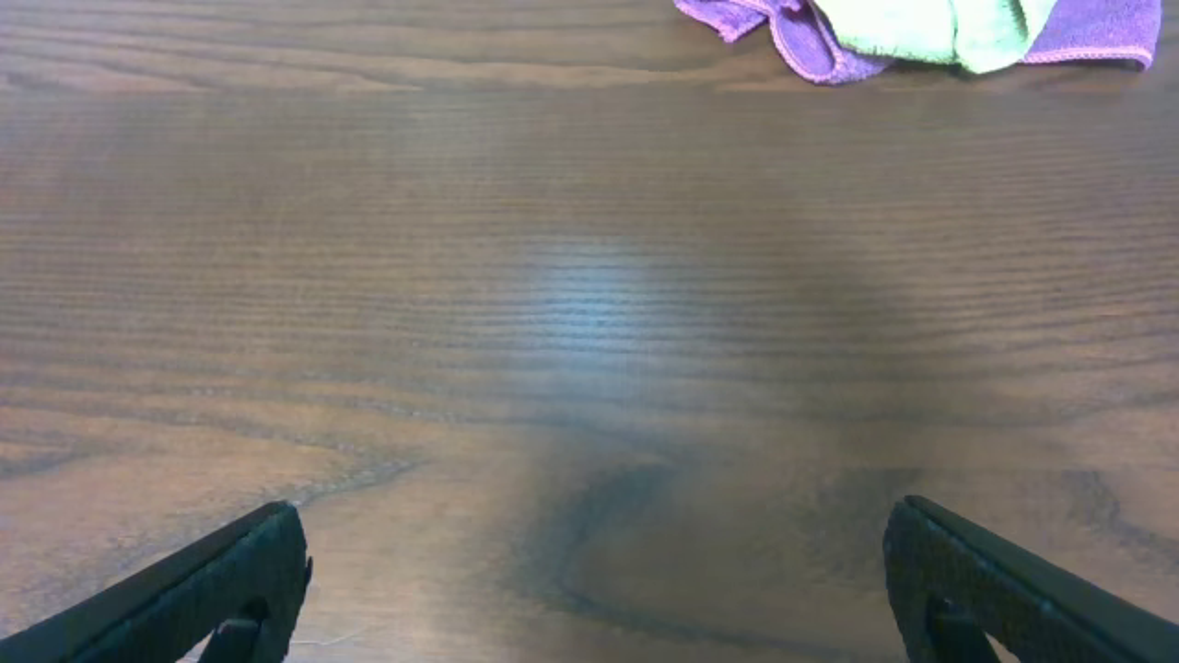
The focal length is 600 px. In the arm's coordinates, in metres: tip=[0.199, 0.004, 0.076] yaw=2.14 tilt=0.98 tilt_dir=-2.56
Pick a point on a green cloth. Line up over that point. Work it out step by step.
Green cloth: pixel (971, 34)
Going straight down, the gripper lands at: (590, 612)
Gap right in the image ≈ 0.172 m
Gap up in the image ≈ 0.234 m
Image right, in the arm's axes = (cos(yaw), sin(yaw)) = (cos(2.14), sin(2.14)) = (-0.539, 0.842)
Image up, in the arm's axes = (-sin(yaw), cos(yaw)) = (-0.842, -0.539)
Move = gap right × image right + gap up × image up = 0.172 × (-0.539, 0.842) + 0.234 × (-0.842, -0.539) = (-0.290, 0.019) m
New position = tip + move = (0.199, 0.004) + (-0.290, 0.019) = (-0.091, 0.023) m
Length of the move = √((-0.290)² + 0.019²) = 0.291 m
Already lined up (within 0.02 m)? 0.291 ≥ 0.02, so no
